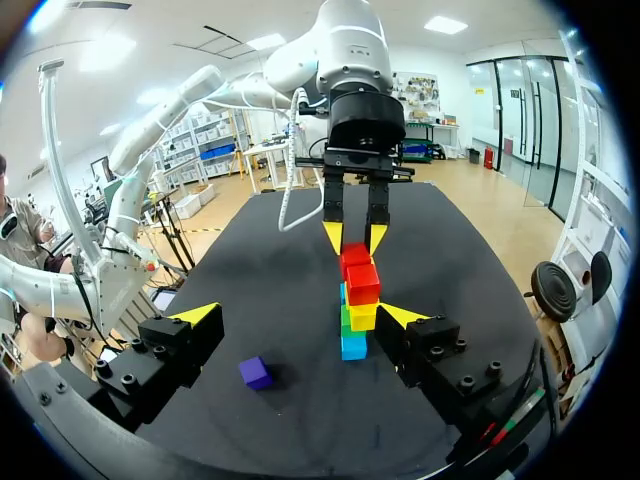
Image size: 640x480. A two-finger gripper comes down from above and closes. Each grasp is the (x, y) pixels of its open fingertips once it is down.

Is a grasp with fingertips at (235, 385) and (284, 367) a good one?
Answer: Yes

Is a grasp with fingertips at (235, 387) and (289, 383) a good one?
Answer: Yes

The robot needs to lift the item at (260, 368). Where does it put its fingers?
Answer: [[241, 382], [277, 368]]

